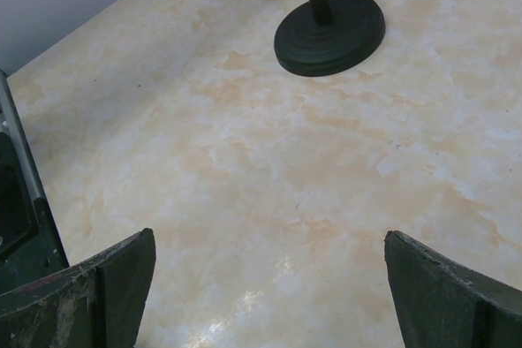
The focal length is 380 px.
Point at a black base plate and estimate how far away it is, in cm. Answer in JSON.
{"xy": [317, 49], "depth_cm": 35.3}
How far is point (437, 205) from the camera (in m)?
0.253
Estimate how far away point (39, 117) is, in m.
0.479
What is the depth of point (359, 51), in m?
0.344
